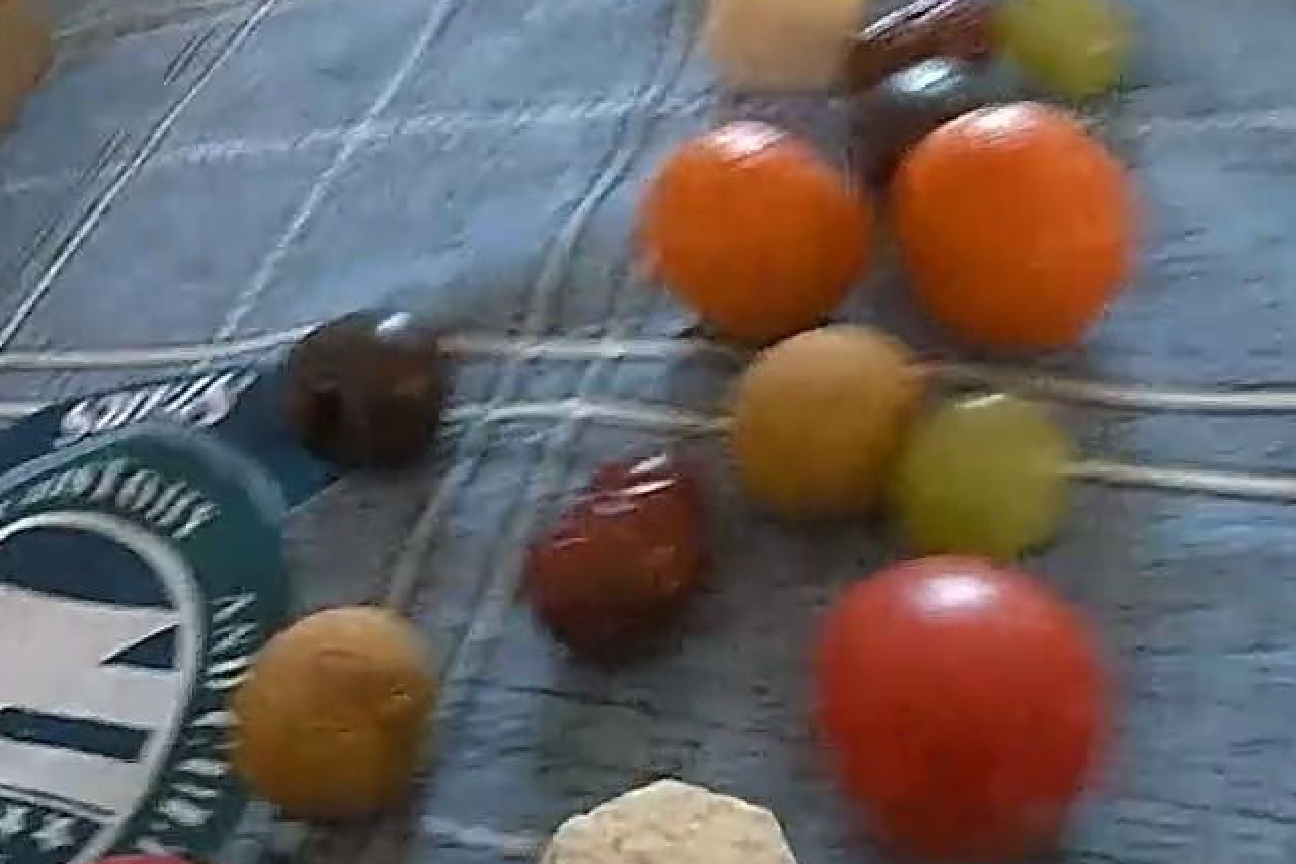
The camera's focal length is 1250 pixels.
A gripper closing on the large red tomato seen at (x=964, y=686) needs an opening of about 3 centimeters.
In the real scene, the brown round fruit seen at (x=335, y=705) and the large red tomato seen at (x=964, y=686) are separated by 8 centimeters, point to point.
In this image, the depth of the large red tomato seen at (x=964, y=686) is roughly 12 centimeters.
